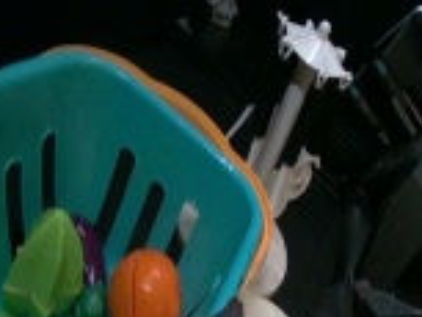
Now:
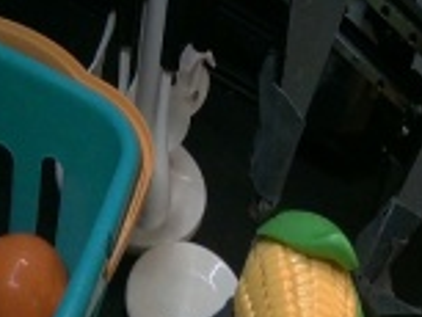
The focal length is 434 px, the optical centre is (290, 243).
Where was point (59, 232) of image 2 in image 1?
[182, 261]
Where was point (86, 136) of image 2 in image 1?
[224, 197]
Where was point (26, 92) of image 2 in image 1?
[188, 152]
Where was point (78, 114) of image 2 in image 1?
[222, 179]
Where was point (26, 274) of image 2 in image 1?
[157, 283]
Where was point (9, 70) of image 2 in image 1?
[181, 134]
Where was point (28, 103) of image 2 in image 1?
[188, 160]
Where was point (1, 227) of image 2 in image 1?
[141, 242]
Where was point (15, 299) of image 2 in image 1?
[149, 300]
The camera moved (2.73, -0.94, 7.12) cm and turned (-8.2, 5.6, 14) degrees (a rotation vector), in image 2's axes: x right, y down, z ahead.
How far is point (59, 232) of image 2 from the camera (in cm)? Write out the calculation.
In image 1: (182, 261)
Lens distortion: small
Corrected for the turn = (182, 261) rotated by (8.2, -5.6, -14) degrees = (136, 231)
Parallax in x = 136 − 59 = 77 px
Pixels from centre = 136 − 290 = -154 px
Depth = (focal length × move right − pixels from centre × move ahead) ÷ parallax = (434 × 2.73 − (-154) × 7.12) ÷ 77 = (1184.82 − (-1096.48)) ÷ 77 = 2281.3 ÷ 77 = 29.6 cm
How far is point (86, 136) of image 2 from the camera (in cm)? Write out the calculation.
In image 1: (224, 197)
Lens distortion: small, but non-square pixels can throw off triangulation
Depth by eye ≈ 26.4 cm
